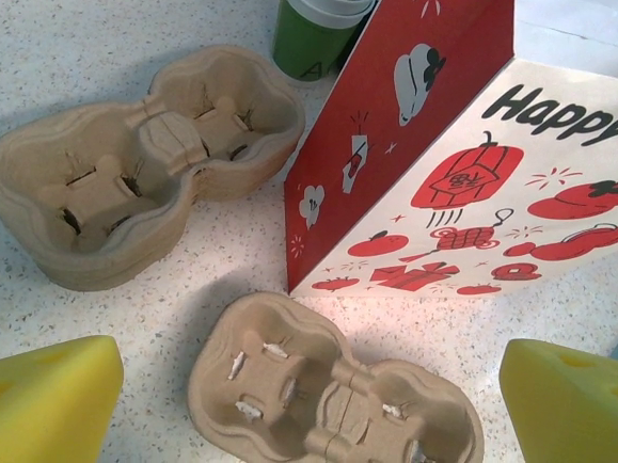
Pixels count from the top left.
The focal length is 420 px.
With x growing to the right, is centre_x minus the white paper bag at 560,196's x greater than zero?
No.
Suppose the pulp carriers is slid to the left in the camera's view while the gripper stays still. Relative to the gripper, is the pulp carriers moving away from it or toward it?
Away from it.
To reach the pulp carriers from the image centre, should the gripper move away from or towards the image's left edge?
Towards.
